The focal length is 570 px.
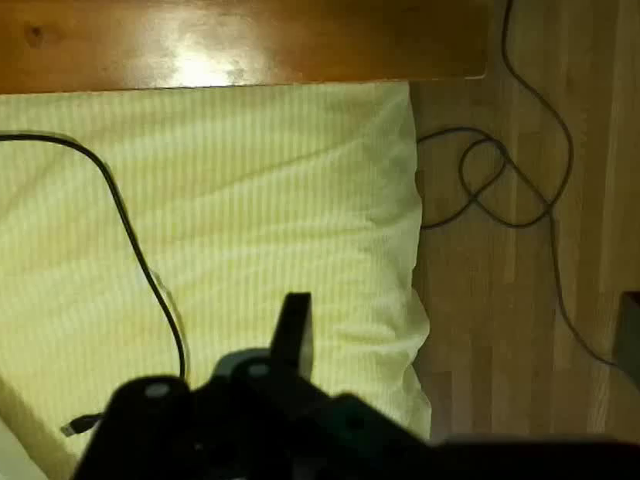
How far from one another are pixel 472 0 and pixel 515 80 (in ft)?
3.079

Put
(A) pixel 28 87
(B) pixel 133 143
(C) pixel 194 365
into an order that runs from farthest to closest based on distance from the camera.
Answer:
(C) pixel 194 365 > (B) pixel 133 143 > (A) pixel 28 87

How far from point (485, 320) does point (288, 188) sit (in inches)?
41.04

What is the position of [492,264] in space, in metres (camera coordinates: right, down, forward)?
(0.423, 0.061, 1.362)

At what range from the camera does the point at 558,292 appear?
139.5 cm

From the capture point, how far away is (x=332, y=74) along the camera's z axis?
375mm

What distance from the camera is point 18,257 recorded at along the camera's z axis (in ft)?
1.670

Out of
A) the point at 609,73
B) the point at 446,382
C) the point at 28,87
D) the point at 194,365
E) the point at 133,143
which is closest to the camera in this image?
the point at 28,87

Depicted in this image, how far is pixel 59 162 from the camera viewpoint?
480mm

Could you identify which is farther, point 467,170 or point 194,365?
point 467,170

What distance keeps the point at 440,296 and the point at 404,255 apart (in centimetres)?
83.1

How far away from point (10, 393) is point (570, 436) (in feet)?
4.753

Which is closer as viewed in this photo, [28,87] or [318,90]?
[28,87]

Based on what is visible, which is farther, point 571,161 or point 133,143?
point 571,161

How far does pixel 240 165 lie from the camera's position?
1.602ft

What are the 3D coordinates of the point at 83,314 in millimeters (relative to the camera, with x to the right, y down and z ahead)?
(-212, 67, 525)

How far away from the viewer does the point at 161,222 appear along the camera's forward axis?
0.498m

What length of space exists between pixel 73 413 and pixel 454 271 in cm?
98.4

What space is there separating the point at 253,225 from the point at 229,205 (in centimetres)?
2.6

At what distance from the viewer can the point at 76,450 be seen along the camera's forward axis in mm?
578

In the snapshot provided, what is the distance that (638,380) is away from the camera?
14.3 centimetres

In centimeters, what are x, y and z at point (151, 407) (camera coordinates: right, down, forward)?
(-3.0, 3.0, 10.5)

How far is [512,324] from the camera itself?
1415mm
